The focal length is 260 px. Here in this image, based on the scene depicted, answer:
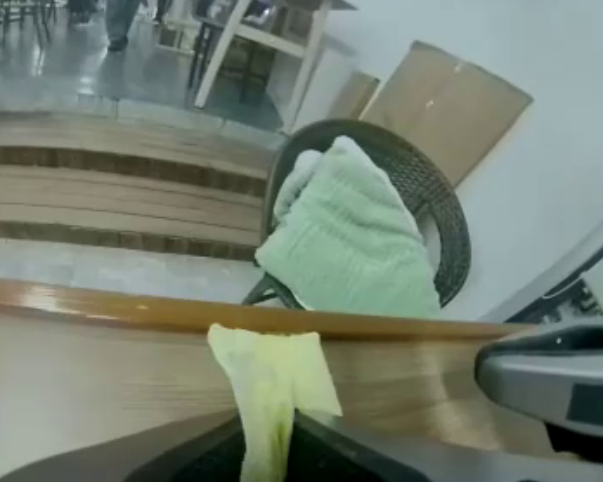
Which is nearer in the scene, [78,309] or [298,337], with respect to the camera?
[78,309]

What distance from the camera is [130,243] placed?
2.681 feet

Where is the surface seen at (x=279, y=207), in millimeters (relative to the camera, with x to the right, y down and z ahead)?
(-48, -77, 592)

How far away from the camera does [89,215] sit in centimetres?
75.2

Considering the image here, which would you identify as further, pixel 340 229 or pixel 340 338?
pixel 340 229

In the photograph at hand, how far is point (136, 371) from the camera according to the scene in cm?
8.3

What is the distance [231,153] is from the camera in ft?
3.982

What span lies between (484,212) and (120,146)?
130.6 cm

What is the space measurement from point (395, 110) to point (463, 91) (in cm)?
29.8

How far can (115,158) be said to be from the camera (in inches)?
35.08

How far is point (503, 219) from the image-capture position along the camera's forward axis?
635mm

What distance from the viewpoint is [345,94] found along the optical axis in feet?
4.305

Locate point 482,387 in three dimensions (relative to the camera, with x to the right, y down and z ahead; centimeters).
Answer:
(10.4, 7.7, 11.9)

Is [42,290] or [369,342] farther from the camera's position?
[369,342]

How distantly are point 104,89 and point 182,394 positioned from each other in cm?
168.2

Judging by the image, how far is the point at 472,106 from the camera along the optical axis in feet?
2.432

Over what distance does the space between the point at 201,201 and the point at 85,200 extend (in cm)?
45.5

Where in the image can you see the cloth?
(272, 425)
